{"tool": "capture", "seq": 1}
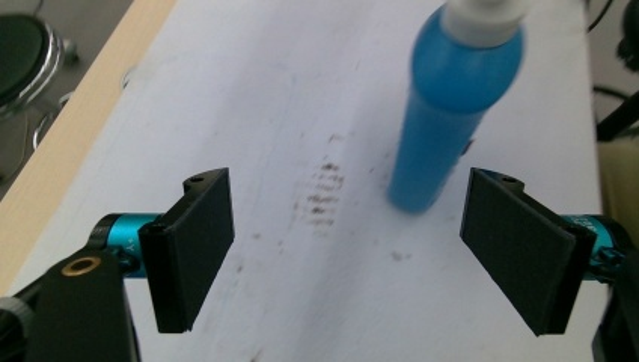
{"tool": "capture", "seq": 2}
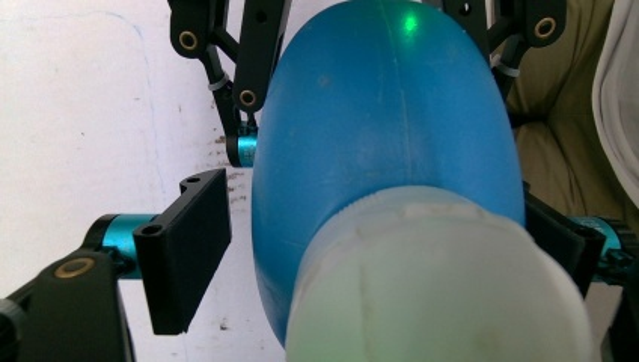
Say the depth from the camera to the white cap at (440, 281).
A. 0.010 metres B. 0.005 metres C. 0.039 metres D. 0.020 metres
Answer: C. 0.039 metres
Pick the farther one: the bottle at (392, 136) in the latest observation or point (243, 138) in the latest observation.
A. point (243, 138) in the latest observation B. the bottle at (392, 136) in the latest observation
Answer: A. point (243, 138) in the latest observation
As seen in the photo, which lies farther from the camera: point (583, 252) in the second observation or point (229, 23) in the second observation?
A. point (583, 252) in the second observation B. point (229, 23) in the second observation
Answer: B. point (229, 23) in the second observation
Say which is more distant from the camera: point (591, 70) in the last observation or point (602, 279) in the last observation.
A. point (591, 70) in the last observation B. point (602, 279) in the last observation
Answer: A. point (591, 70) in the last observation
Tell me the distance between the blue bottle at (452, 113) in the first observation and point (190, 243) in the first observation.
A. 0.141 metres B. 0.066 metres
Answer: A. 0.141 metres
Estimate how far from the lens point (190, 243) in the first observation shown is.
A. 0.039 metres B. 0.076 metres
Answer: B. 0.076 metres
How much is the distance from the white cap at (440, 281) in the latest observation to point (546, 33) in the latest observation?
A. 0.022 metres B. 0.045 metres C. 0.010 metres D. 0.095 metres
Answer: D. 0.095 metres
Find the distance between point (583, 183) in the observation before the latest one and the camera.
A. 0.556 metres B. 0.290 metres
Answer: B. 0.290 metres
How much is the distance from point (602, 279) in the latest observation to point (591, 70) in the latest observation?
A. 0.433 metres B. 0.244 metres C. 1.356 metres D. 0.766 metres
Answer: A. 0.433 metres
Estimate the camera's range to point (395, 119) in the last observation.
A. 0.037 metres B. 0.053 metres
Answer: B. 0.053 metres
